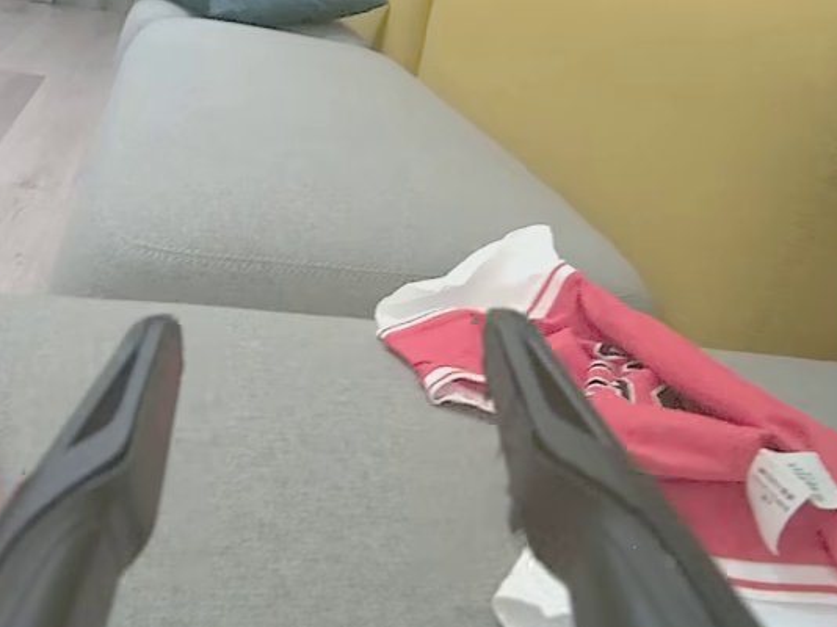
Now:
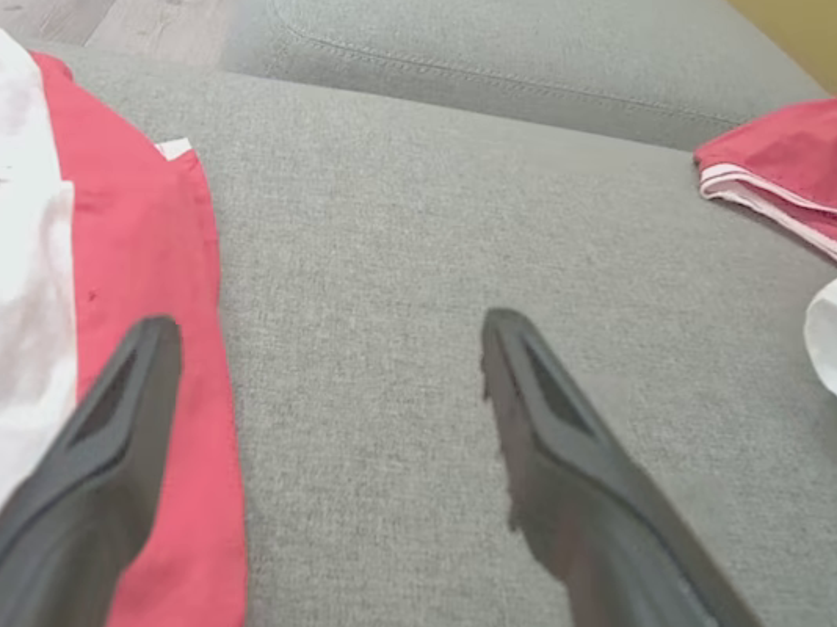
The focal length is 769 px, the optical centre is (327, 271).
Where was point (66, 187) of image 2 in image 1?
out of view
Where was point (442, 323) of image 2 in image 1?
[214, 569]
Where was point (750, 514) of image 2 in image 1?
out of view
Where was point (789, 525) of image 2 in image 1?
out of view
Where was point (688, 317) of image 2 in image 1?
[454, 524]
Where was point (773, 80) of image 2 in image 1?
[567, 244]
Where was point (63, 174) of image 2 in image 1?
out of view
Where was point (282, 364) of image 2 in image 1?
out of view
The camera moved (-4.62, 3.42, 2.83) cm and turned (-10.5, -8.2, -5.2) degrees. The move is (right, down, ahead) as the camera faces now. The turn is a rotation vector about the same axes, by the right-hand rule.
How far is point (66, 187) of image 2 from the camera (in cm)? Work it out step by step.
Match in image 1: out of view, so can't triangulate
Depth ≈ 22.8 cm
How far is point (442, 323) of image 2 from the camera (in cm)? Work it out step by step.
Match in image 1: (214, 569)
Lens distortion: small
Corrected for the turn = (214, 569) rotated by (10.5, 8.2, 5.2) degrees = (309, 408)
Parallax in x = 309 − 442 = -133 px
Pixels from centre = 309 − 327 = -18 px
Depth = (focal length × move right − pixels from centre × move ahead) ÷ parallax = (769 × (-4.62) − (-18) × 2.83) ÷ (-133) = (-3552.78 − (-50.94)) ÷ (-133) = -3501.84 ÷ (-133) = 26.3 cm
